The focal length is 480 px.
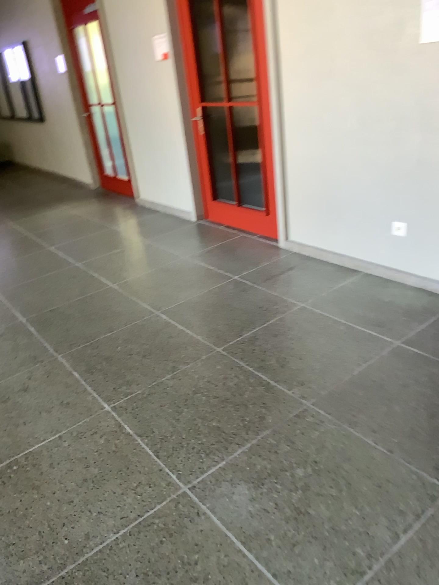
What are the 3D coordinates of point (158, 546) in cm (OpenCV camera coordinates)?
(-21, 89, 165)

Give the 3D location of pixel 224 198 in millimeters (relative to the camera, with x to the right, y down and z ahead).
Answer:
(53, -822, 4551)

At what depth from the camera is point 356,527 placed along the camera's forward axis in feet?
5.30

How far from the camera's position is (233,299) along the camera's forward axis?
3223 mm

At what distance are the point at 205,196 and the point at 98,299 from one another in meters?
1.75

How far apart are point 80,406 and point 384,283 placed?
2030 mm

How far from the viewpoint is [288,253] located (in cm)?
383

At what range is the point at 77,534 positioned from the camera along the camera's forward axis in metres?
1.72

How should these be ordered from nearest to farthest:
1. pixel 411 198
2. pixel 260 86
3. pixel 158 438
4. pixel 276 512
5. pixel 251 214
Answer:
pixel 276 512
pixel 158 438
pixel 411 198
pixel 260 86
pixel 251 214

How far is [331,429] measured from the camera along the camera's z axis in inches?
80.3

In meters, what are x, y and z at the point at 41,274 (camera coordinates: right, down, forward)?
(-1.49, -0.10, 4.06)

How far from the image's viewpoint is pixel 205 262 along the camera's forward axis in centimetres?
387

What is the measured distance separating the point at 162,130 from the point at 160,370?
3079 millimetres

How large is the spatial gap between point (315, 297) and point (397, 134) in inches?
42.8

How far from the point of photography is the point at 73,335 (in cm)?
304

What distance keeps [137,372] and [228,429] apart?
696 mm

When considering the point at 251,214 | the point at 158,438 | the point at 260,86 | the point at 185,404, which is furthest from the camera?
the point at 251,214

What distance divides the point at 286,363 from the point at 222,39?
117 inches

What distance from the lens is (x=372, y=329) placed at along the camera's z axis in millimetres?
2691

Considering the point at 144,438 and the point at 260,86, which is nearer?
the point at 144,438

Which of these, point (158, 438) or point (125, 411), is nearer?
point (158, 438)

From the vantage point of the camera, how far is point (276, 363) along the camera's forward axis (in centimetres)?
252

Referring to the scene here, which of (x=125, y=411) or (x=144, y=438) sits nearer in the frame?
(x=144, y=438)
